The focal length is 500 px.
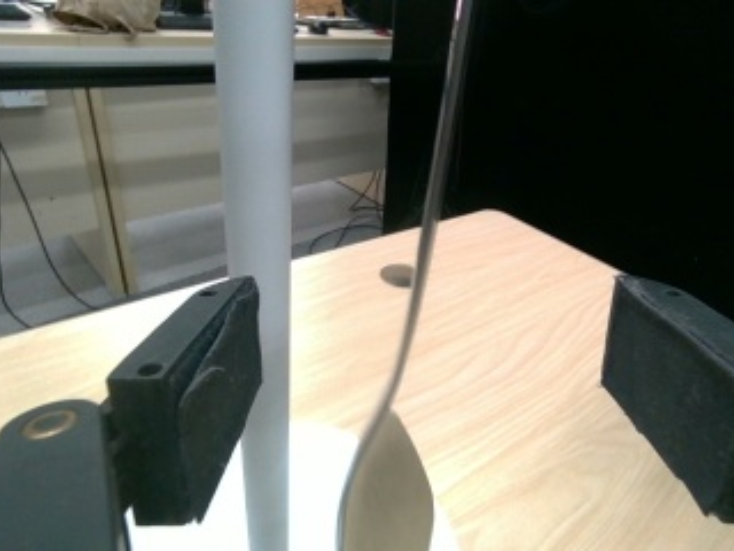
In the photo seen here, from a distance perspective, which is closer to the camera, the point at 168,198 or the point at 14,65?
the point at 14,65

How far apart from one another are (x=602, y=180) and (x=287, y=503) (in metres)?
1.281

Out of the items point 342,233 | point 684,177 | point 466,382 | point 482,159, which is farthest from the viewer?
point 342,233

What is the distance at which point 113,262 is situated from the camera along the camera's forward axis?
140.1 centimetres

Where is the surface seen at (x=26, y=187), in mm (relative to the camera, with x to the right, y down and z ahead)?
(-810, -210, 1207)

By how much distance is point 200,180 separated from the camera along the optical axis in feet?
4.858

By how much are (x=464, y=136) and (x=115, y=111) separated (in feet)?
3.210

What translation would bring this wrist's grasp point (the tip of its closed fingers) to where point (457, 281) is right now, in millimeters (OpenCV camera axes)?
(85, -1, 429)

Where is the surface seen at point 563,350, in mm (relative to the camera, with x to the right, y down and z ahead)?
(183, 69, 457)

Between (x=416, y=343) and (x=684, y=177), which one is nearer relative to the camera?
(x=416, y=343)

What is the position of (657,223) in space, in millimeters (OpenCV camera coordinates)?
(717, -128, 1199)

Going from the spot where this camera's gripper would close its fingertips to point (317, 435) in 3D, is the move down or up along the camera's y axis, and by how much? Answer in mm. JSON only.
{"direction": "down", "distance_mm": 101}

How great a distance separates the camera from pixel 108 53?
3.783 feet

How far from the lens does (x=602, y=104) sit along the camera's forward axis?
121.2cm

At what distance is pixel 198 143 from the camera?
1425 millimetres

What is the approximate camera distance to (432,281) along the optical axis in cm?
53.8

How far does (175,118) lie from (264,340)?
4.455 feet

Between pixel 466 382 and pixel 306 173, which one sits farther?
pixel 306 173

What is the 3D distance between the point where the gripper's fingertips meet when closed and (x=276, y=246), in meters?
0.052

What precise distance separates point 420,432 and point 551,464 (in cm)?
9.5

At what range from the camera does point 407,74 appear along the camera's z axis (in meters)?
1.341

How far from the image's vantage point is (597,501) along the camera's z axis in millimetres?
323

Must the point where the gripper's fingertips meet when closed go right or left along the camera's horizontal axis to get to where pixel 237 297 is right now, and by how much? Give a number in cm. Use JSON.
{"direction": "left", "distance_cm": 3.7}

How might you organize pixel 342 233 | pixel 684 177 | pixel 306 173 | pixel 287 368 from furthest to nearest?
1. pixel 342 233
2. pixel 306 173
3. pixel 684 177
4. pixel 287 368

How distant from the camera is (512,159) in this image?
1455mm

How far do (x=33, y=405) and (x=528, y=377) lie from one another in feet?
1.238

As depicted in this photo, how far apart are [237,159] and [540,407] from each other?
342 mm
